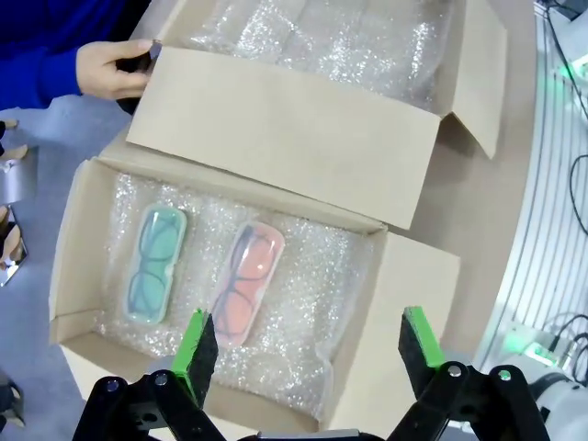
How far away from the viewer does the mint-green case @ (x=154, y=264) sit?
0.428 m

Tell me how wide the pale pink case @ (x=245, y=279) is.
0.057 m

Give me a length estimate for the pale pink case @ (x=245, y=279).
0.166 m

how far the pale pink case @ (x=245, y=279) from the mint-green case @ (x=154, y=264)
0.130 m

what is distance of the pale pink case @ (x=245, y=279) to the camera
0.422 m

